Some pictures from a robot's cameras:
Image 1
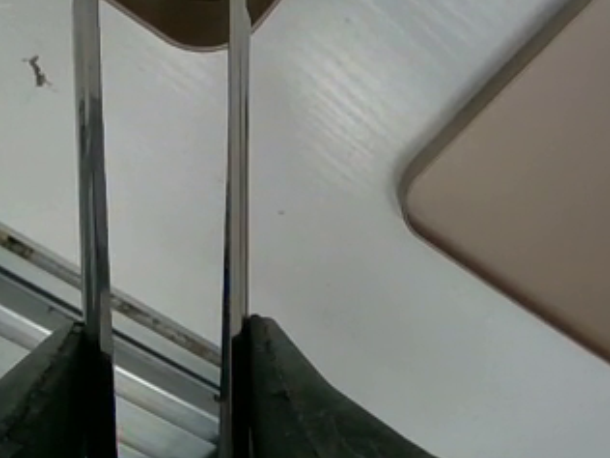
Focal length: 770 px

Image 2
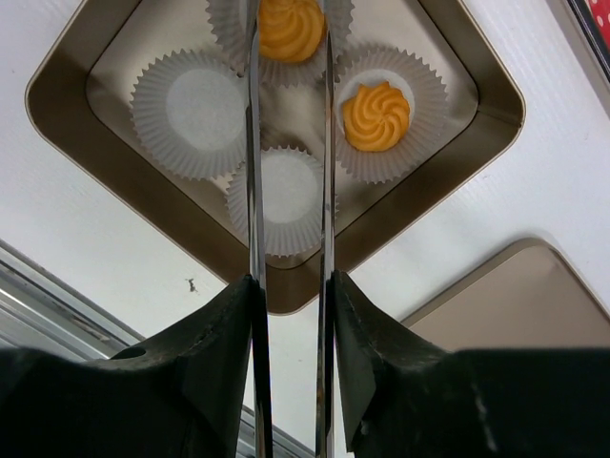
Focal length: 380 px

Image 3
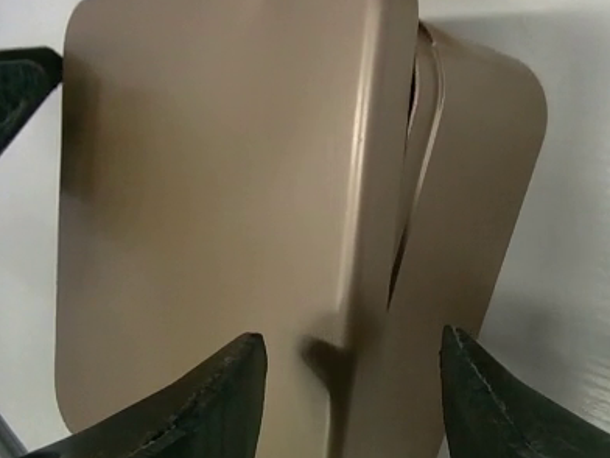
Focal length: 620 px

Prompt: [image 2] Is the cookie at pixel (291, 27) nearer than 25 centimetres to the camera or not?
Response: yep

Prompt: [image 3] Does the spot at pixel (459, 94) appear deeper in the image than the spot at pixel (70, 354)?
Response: nope

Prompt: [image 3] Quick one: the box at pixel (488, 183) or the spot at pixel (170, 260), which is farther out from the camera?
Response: the spot at pixel (170, 260)

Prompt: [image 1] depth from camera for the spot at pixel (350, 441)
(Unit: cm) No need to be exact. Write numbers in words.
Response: nine centimetres

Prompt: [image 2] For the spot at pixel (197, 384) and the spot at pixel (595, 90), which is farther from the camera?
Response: the spot at pixel (595, 90)

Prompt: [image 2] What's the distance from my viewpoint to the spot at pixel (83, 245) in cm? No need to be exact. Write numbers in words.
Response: twenty-eight centimetres

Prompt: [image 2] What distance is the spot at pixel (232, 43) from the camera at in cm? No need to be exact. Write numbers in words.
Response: nineteen centimetres

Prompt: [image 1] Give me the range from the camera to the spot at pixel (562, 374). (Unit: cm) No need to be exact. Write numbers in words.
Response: forty centimetres

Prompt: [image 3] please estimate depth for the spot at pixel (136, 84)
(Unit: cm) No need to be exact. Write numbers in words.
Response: twenty-two centimetres

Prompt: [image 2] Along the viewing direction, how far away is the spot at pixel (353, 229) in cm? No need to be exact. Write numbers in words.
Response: twenty-six centimetres

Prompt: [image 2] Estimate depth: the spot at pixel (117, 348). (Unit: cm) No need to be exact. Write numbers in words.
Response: thirty-three centimetres

